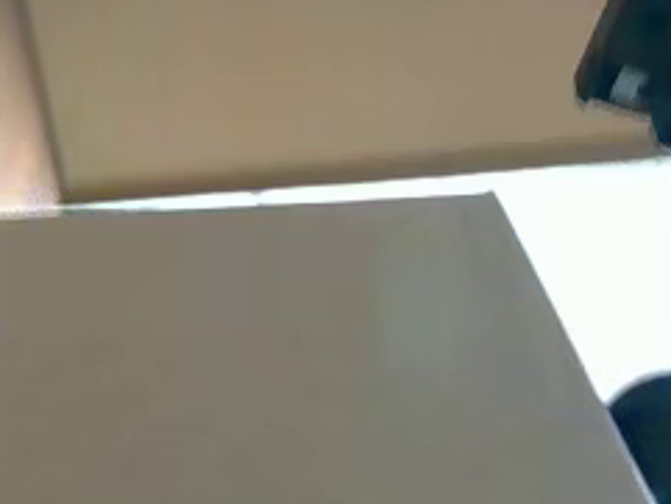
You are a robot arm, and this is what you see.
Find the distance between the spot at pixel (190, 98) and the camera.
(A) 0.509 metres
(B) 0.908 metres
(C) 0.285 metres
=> B
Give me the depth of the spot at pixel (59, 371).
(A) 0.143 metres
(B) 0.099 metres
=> A
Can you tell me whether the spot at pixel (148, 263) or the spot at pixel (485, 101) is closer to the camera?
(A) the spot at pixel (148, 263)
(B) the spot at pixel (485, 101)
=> A
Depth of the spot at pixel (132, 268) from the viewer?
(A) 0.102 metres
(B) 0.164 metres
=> B
